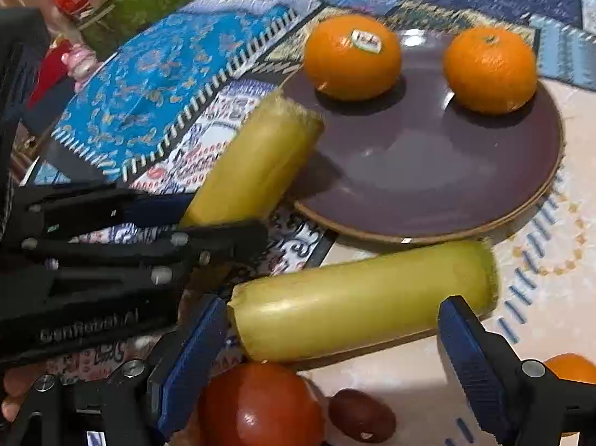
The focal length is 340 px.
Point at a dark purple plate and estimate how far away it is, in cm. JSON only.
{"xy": [422, 162], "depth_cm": 18.7}
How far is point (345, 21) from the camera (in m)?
0.194
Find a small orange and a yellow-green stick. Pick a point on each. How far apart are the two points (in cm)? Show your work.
Small orange: at (571, 370), depth ~ 9.6 cm
Yellow-green stick: at (254, 162), depth ~ 14.6 cm
Difference across the image ~ 15.4 cm
Depth difference = 14.6 - 9.6 = 5.0 cm
Straight-line distance = sqrt(difference across the image**2 + depth difference**2) = sqrt(15.4**2 + 5.0**2) = 16.2 cm
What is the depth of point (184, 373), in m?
0.073
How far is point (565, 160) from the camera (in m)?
0.171
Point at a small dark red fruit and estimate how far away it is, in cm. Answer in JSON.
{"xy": [362, 416], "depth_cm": 10.8}
